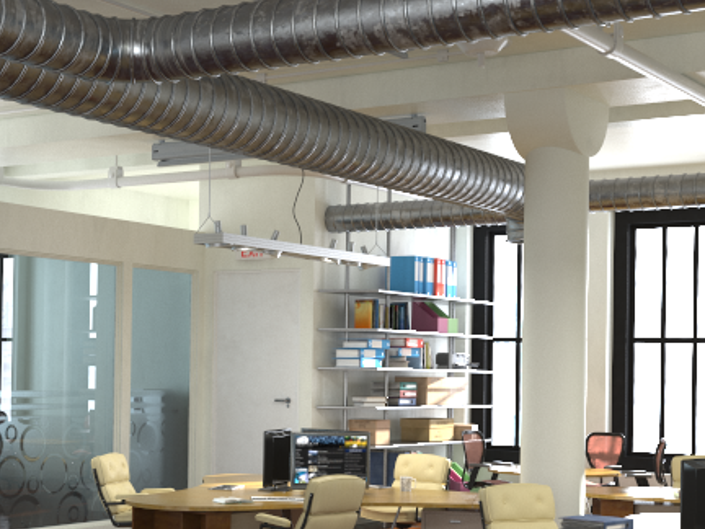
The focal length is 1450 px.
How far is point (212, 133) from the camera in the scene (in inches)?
374

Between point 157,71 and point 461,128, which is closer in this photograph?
point 157,71

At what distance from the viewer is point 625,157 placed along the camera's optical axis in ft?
59.0

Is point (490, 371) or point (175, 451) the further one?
point (490, 371)

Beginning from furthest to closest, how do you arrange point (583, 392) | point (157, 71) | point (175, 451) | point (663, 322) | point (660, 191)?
1. point (663, 322)
2. point (175, 451)
3. point (660, 191)
4. point (583, 392)
5. point (157, 71)

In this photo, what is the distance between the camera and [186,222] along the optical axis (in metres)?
22.2

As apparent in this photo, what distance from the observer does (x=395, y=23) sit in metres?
7.01

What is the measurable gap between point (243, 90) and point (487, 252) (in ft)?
35.2

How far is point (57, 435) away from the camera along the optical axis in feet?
49.9

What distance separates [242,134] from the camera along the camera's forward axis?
975 cm

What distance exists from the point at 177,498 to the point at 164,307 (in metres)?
5.23

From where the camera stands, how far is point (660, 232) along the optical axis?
82.7 feet

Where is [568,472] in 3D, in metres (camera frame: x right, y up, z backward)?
(1.74, -1.71, -12.18)

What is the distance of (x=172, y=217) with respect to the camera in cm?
2187

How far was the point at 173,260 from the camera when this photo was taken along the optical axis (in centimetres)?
1701

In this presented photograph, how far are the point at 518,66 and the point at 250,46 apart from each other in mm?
5216

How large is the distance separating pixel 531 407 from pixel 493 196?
205 cm

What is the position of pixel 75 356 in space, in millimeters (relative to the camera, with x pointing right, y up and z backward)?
(-3004, -995, -15500)

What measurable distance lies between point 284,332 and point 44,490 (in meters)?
3.54

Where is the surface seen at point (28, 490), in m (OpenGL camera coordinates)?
(-3.38, -2.36, -14.76)

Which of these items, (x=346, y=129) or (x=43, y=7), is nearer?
(x=43, y=7)

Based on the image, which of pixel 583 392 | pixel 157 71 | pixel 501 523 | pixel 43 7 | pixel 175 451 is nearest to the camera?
pixel 43 7

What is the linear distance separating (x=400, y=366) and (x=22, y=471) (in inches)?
197
